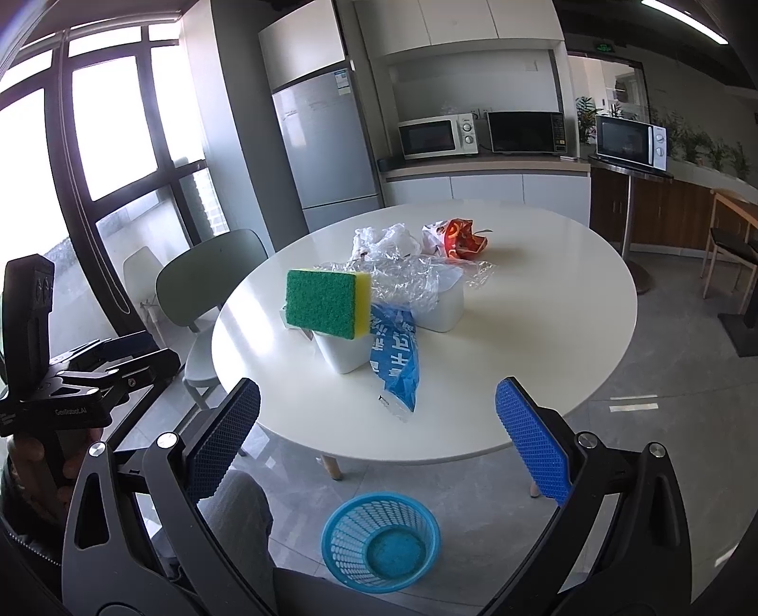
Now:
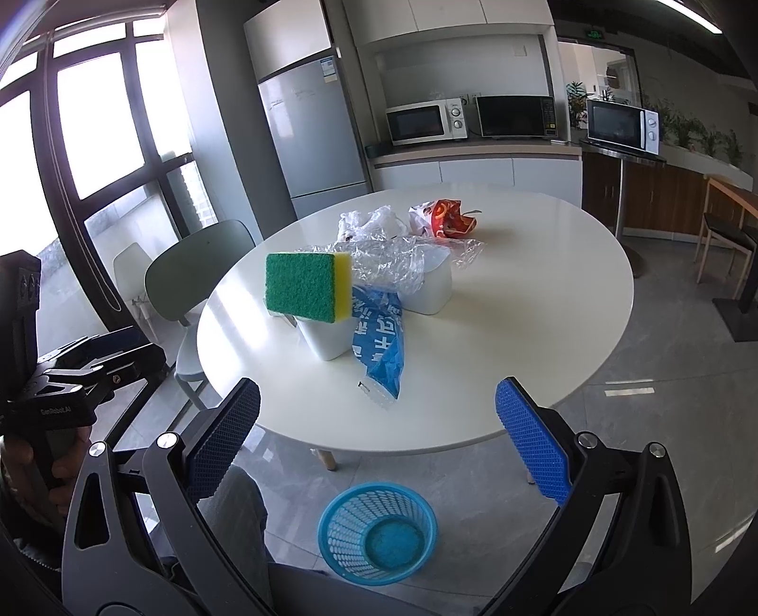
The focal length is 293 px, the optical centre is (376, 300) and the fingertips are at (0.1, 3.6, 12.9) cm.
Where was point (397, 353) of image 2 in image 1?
[414, 369]
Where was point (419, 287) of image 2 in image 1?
[434, 306]
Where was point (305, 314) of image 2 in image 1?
[325, 330]
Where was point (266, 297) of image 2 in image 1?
[286, 311]
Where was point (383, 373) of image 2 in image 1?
[402, 388]
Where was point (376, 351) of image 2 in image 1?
[392, 367]
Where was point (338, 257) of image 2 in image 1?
[359, 277]
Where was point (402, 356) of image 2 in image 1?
[418, 372]
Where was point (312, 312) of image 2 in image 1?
[333, 328]
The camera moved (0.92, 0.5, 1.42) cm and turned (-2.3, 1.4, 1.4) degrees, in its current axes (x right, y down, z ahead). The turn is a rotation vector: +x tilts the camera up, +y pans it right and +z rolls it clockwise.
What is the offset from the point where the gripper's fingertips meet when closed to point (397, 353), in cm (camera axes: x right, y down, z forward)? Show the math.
Same point in image 1: (414, 369)
Lens distortion: small
Corrected for the turn = (414, 369) rotated by (2.3, -1.4, -1.4) degrees = (408, 356)
Shift in x = 408 - 397 = 11 px
Pixels from centre = 408 - 376 = 32 px
Depth = (focal length × move right - pixels from centre × move ahead) / shift = (293 × 0.92 - 32 × 1.42) / 11 = (269.56 - 45.44) / 11 = 224.12 / 11 = 20.4 cm
Right of the camera = (x - centre x) × depth / focal length = (397 - 376) × 20.4 / 293 = 1.5 cm
Down from the camera = (y - centre y) × depth / focal length = (353 - 300) × 20.4 / 293 = 3.7 cm
From the fingertips = (right, down, depth) - fingertips = (1.5, 3.7, 20.4) - (0.1, 3.6, 12.9) = (1.4, 0.1, 7.5) cm
Is that point where the fingertips would close? no
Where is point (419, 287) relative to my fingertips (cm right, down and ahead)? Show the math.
Same point in image 1: (434, 306)
Lens distortion: small
Corrected for the turn = (434, 306) rotated by (2.3, -1.4, -1.4) degrees = (427, 293)
Shift in x = 427 - 419 = 8 px, too small to triangulate
Depth ≈ 28.3 cm
Right of the camera = (x - centre x) × depth / focal length = (419 - 376) × 28.3 / 293 = 4.2 cm
Down from the camera = (y - centre y) × depth / focal length = (287 - 300) × 28.3 / 293 = -1.3 cm
From the fingertips = (right, down, depth) - fingertips = (4.2, -1.3, 28.3) - (0.1, 3.6, 12.9) = (4.1, -4.9, 15.4) cm
Is that point where the fingertips would close? no
